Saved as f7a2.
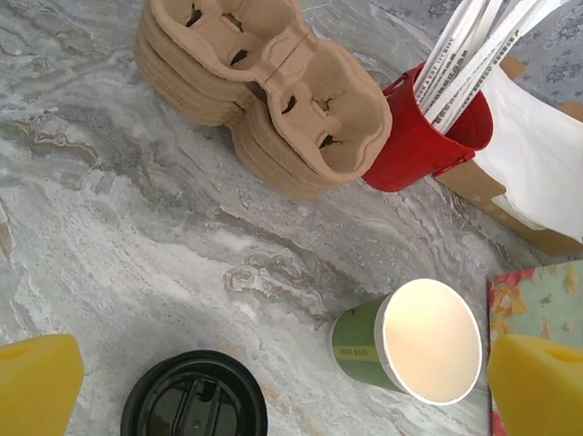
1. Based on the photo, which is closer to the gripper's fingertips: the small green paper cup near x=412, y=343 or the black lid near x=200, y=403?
black lid
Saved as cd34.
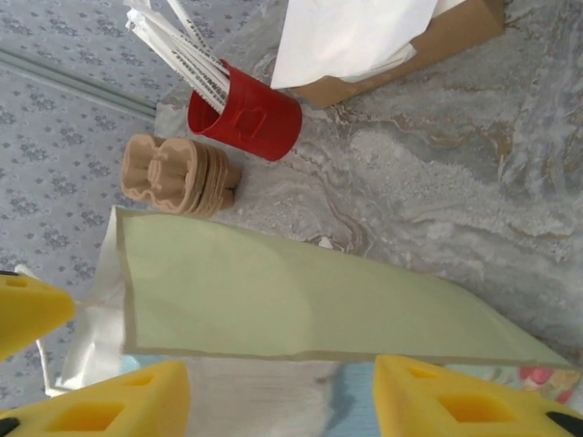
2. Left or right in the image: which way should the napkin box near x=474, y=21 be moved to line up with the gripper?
left
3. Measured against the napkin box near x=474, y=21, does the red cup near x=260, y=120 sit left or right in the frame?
left
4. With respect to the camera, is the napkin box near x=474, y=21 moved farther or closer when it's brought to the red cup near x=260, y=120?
farther
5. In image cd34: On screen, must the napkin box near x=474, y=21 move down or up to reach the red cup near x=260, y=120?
down
